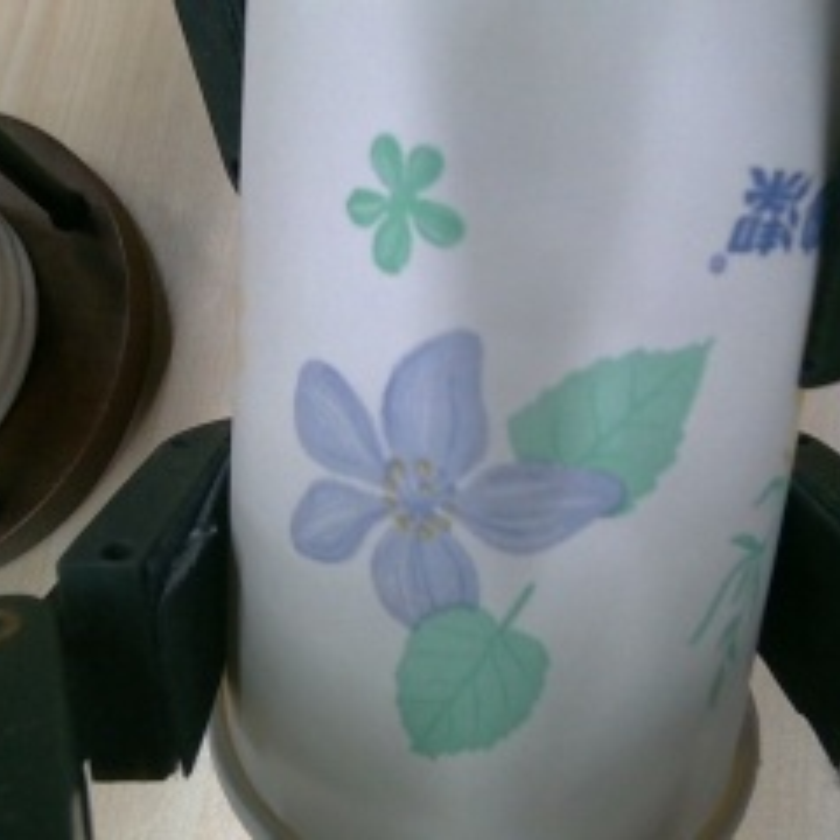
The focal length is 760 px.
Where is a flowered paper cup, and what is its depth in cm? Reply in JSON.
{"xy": [537, 197], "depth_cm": 4.6}
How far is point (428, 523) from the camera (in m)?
0.053
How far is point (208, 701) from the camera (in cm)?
7.1
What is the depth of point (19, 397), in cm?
15.2
